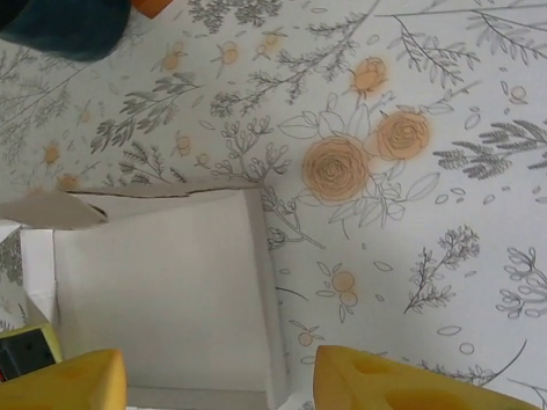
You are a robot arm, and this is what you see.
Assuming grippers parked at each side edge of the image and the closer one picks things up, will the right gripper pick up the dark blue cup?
no

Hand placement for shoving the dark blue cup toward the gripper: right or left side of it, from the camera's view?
left

